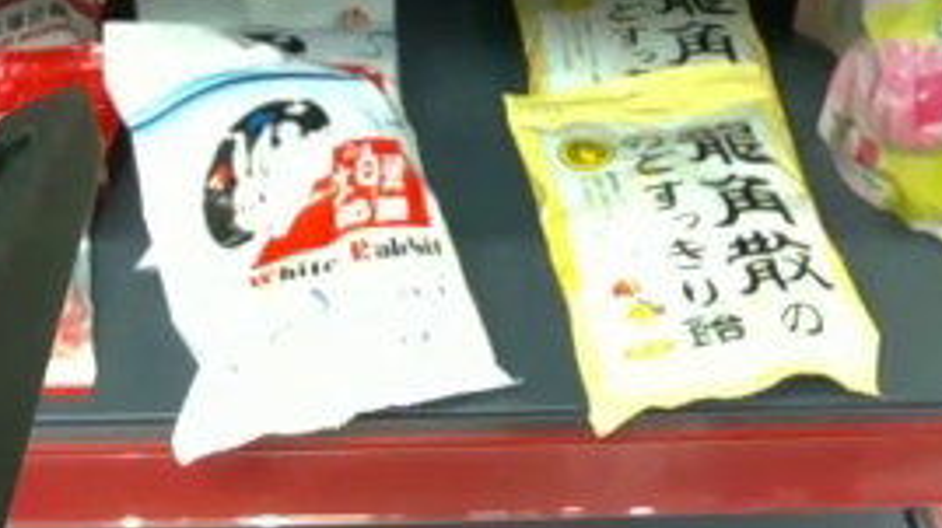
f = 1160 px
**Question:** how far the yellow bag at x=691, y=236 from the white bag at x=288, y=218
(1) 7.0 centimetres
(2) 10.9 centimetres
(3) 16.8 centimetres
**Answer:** (3)

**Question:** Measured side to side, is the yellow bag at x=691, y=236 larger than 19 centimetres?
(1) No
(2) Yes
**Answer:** (1)

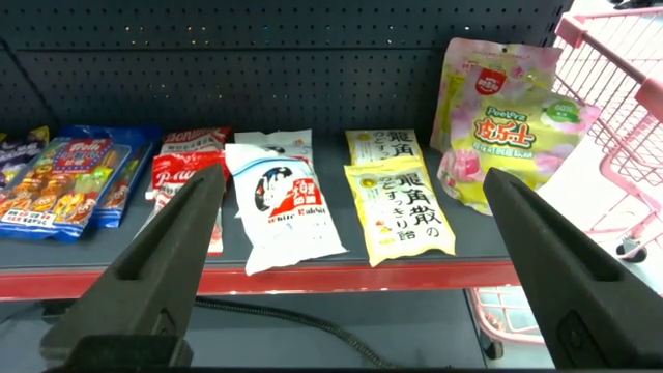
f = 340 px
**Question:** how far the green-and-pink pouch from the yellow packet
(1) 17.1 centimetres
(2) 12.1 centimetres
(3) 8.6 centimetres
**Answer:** (1)

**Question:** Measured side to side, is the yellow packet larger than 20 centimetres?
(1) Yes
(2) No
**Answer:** (2)

